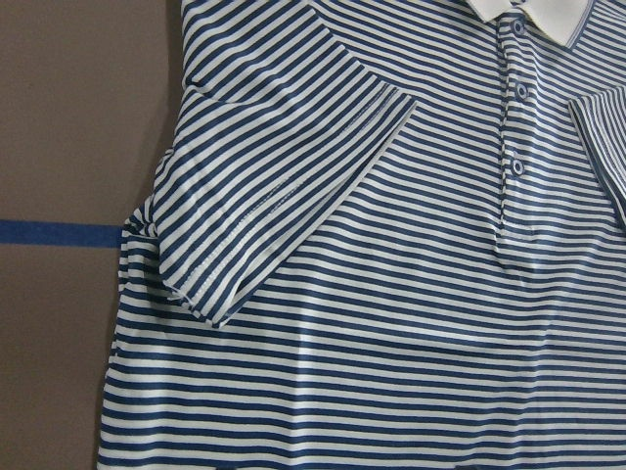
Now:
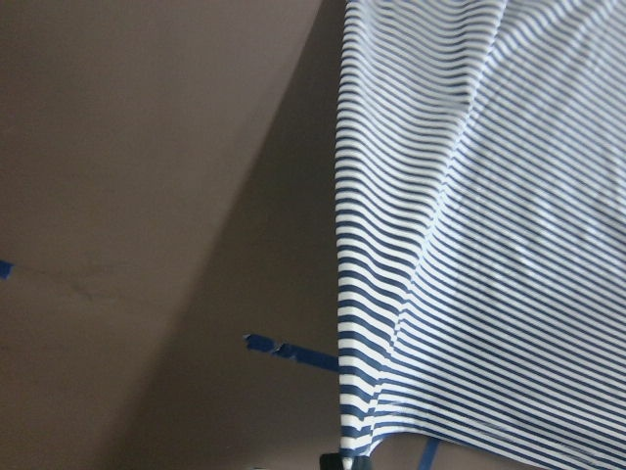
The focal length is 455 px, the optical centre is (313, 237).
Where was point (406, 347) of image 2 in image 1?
out of view
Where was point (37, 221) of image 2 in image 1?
out of view
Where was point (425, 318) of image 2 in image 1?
out of view
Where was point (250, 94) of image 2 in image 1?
out of view
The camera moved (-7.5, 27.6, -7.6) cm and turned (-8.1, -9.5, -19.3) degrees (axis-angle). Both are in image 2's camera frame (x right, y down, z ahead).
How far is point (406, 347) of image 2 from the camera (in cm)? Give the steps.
Same point in image 1: out of view, so can't triangulate
Depth by eye ≈ 28.8 cm
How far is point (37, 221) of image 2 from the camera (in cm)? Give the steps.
Same point in image 1: out of view, so can't triangulate
Depth by eye ≈ 26.8 cm
